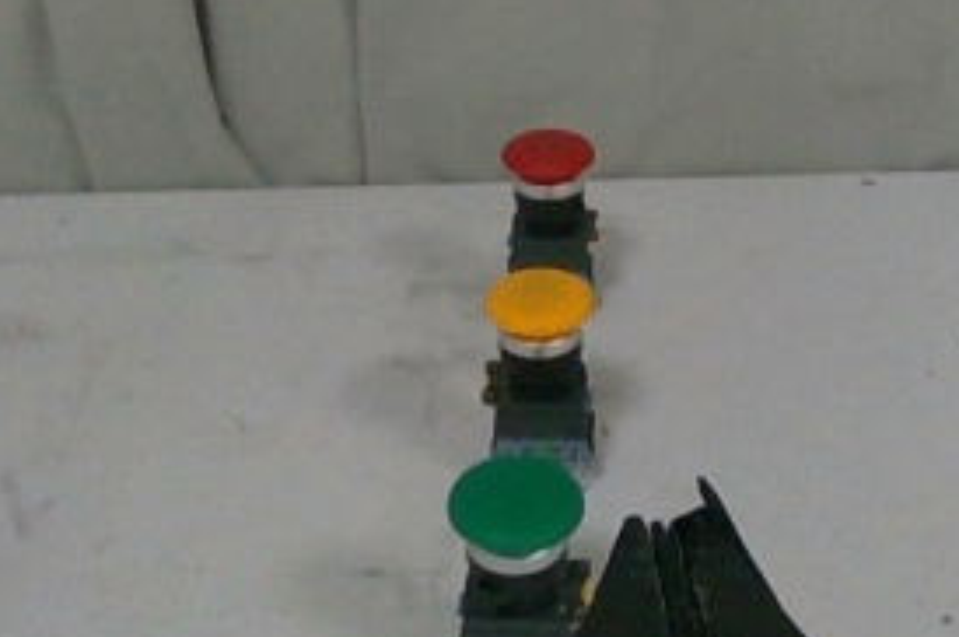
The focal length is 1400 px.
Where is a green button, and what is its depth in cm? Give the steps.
Location: (516, 509)
Edges: (449, 505), (582, 505)
Apparent span = 582 - 449 = 133 px
Actual span ~ 3.7 cm
Distance from the camera = focal length * actual span / apparent span = 1400 * 3.7 / 133 = 38.9 cm
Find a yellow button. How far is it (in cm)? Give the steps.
Location: (540, 302)
Edges: (488, 304), (593, 304)
Apparent span = 593 - 488 = 105 px
Actual span ~ 3.6 cm
Distance from the camera = focal length * actual span / apparent span = 1400 * 3.6 / 105 = 48.0 cm
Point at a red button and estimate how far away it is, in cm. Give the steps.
Location: (540, 159)
Edges: (502, 157), (593, 157)
Apparent span = 593 - 502 = 91 px
Actual span ~ 3.7 cm
Distance from the camera = focal length * actual span / apparent span = 1400 * 3.7 / 91 = 56.9 cm
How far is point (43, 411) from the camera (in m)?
0.552
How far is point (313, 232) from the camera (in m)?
0.661
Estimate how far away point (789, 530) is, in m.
0.480
